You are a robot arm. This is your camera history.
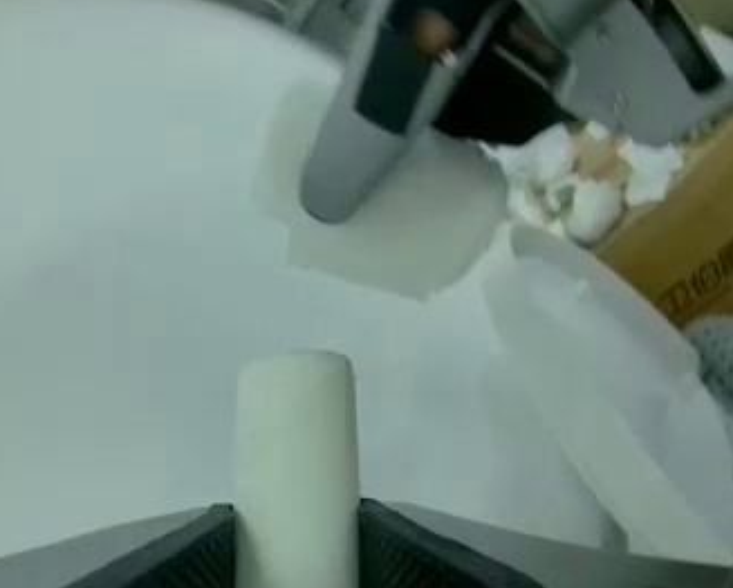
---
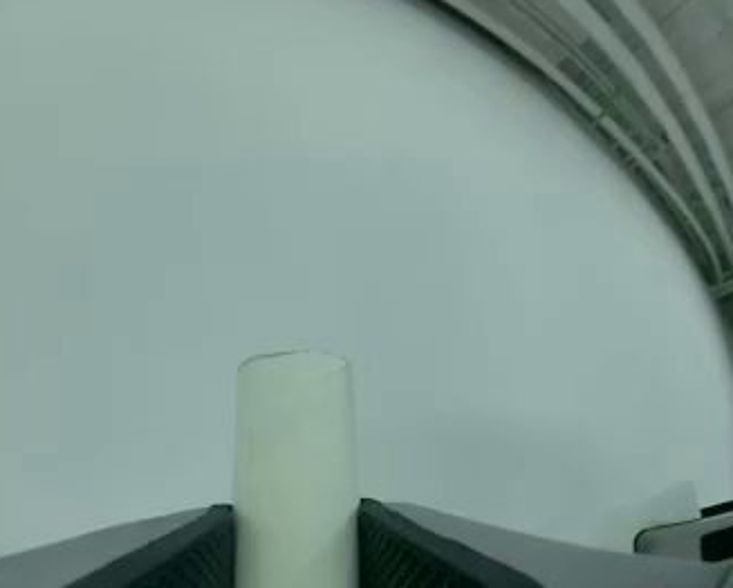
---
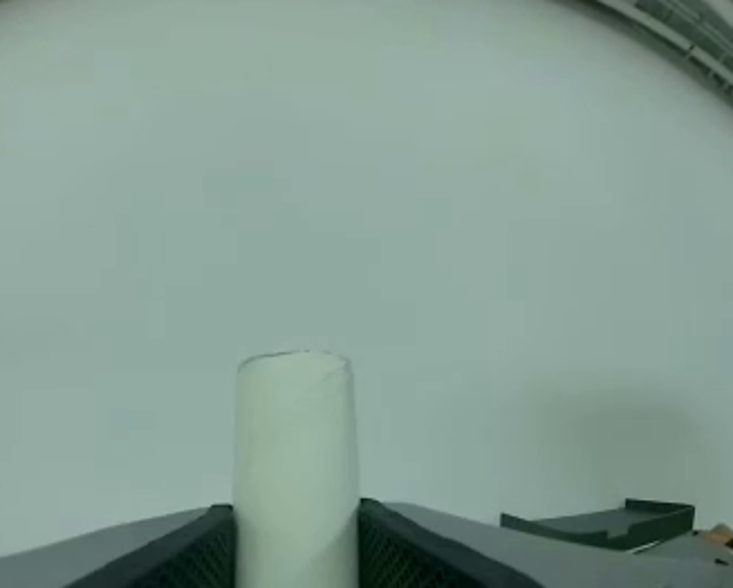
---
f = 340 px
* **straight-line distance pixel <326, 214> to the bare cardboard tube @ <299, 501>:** 30.8 centimetres
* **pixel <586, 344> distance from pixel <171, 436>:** 43.0 centimetres
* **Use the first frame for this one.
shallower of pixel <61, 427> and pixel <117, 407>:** pixel <61, 427>
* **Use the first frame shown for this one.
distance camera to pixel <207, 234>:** 28.9 centimetres
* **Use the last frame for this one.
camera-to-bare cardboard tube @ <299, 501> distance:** 9.2 centimetres
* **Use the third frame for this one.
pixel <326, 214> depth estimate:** 36.0 centimetres
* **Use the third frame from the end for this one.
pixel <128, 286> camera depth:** 20.3 centimetres
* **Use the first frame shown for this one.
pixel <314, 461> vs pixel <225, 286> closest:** pixel <314, 461>
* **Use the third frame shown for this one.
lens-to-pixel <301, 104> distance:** 43.8 centimetres
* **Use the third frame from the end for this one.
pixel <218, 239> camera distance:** 29.5 centimetres
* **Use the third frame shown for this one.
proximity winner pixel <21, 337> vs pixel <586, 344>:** pixel <21, 337>
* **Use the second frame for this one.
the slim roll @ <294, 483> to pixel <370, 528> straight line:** 2.6 centimetres
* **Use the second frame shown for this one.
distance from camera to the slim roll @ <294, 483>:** 8.5 centimetres
